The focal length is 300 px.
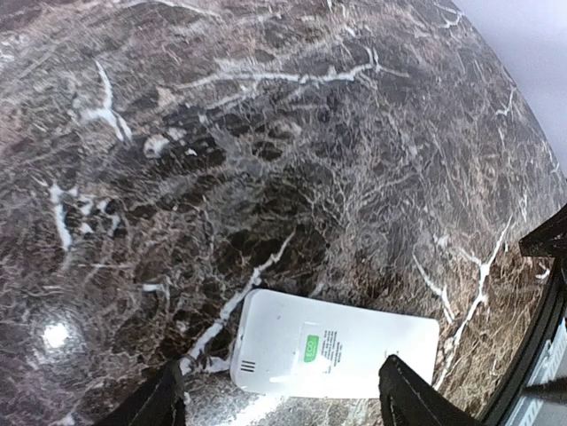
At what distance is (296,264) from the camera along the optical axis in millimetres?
178

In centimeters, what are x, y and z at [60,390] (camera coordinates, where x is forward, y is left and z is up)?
(11.5, 11.5, -9.4)

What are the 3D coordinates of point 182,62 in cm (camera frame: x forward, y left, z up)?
(18.9, 6.6, 10.7)

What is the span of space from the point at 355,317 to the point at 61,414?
6.95 inches

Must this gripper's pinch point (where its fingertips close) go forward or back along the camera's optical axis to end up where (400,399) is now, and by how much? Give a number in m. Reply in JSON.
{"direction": "back", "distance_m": 0.019}

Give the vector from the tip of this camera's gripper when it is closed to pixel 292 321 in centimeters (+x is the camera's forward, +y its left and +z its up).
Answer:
(5.7, -0.6, -0.1)

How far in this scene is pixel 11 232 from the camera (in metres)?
0.13

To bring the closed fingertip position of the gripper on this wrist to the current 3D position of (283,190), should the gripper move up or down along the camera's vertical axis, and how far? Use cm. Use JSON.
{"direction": "up", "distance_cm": 6.9}

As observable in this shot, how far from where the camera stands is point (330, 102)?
0.727ft

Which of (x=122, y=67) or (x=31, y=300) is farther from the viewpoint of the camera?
(x=122, y=67)

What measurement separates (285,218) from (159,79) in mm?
125

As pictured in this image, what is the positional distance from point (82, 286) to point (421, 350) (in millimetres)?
208

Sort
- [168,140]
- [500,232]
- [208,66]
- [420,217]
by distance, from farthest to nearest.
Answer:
[500,232], [420,217], [208,66], [168,140]

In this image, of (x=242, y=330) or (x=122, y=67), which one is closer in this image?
(x=242, y=330)

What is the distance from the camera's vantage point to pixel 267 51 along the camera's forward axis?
0.22 m

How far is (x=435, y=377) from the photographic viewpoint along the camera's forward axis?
189mm

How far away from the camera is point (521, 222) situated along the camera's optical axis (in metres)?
0.28

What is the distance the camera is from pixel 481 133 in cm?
29.5

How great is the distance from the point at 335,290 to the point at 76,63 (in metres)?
0.23

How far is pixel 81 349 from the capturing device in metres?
0.13

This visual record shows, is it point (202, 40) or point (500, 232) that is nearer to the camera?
point (202, 40)

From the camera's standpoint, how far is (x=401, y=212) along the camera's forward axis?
216 millimetres

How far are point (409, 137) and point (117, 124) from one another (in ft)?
0.75

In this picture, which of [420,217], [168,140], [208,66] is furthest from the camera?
[420,217]

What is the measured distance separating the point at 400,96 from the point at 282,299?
217 millimetres

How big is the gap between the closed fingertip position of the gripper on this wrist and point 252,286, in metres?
0.08

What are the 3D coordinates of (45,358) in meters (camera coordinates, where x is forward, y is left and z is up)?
(0.117, 0.123, -0.077)
